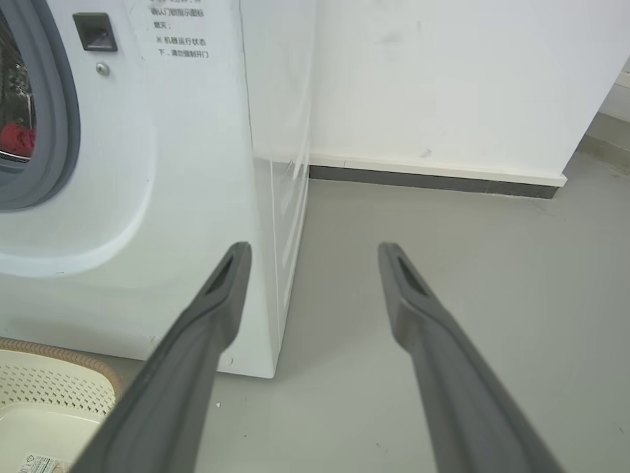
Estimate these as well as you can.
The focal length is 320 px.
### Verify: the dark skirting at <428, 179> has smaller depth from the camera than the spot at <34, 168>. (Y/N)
N

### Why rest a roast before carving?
Resting lets the juices settle back through the meat, so less is lost when it is cut.

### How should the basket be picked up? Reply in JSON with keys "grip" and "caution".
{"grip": "pinch the rim from above", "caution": "lift slowly and keep it level"}

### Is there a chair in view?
No, there is no chair in view.

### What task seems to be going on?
Doing laundry

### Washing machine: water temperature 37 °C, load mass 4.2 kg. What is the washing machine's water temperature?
37 °C

